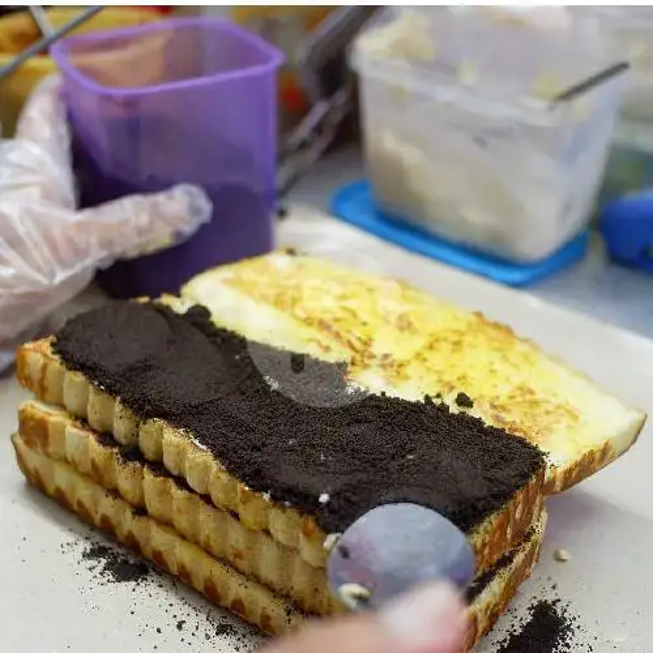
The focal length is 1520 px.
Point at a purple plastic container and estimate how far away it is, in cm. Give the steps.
Location: (176, 133)
Endpoints: (148, 26), (210, 267)
Span in the image = sqrt((210 - 148)**2 + (267 - 26)**2) = 249 px
Actual span ~ 12.9 cm
Depth = focal length * actual span / span in the image = 1520 * 12.9 / 249 = 78.7 cm
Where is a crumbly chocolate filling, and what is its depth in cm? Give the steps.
Location: (297, 419)
Endpoints: (58, 333), (512, 494)
Span in the image = sqrt((512 - 58)**2 + (494 - 333)**2) = 482 px
Actual span ~ 19.0 cm
Depth = focal length * actual span / span in the image = 1520 * 19.0 / 482 = 59.9 cm
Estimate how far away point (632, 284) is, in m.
0.834
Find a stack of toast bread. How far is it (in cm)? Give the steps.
Location: (306, 429)
Endpoints: (24, 418), (635, 439)
Span in the image = sqrt((635 - 24)**2 + (439 - 418)**2) = 611 px
Actual span ~ 24.9 cm
Depth = focal length * actual span / span in the image = 1520 * 24.9 / 611 = 61.9 cm
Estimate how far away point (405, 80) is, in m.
0.822
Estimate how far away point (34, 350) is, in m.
0.648
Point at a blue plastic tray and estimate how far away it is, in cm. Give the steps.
Location: (443, 250)
Endpoints: (331, 208), (573, 263)
Span in the image = sqrt((573 - 331)**2 + (263 - 208)**2) = 248 px
Actual span ~ 14.1 cm
Depth = focal length * actual span / span in the image = 1520 * 14.1 / 248 = 86.4 cm
